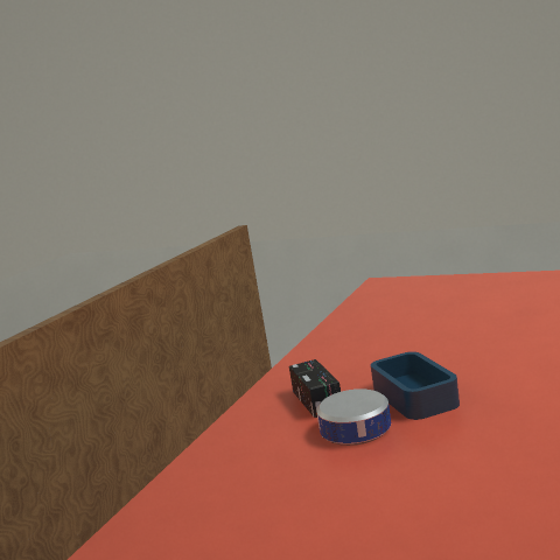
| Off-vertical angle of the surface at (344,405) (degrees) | 90 |
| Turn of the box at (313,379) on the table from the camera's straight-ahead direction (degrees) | 13 |
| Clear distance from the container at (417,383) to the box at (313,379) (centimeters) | 5 |
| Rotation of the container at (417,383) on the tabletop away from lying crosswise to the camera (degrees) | 73 |
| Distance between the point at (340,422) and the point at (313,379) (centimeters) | 12 |
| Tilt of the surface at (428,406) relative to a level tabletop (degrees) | 90 |
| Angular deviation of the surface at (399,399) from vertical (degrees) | 0 |
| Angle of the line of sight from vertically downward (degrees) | 76 |
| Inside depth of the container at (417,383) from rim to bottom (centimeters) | 3 |
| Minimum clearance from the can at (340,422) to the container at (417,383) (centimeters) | 2 |
